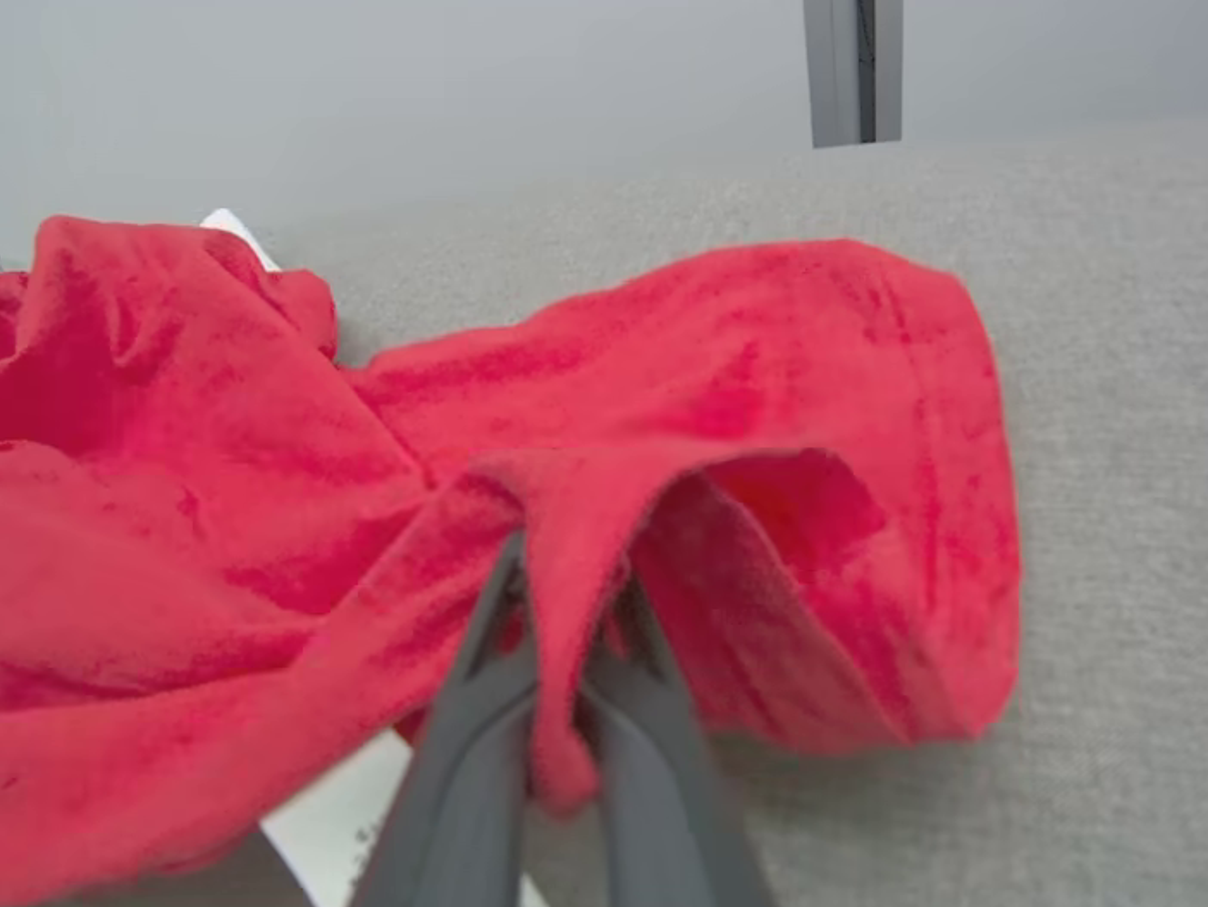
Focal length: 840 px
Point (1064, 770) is 0 mm above the table.
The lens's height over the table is 141 mm.
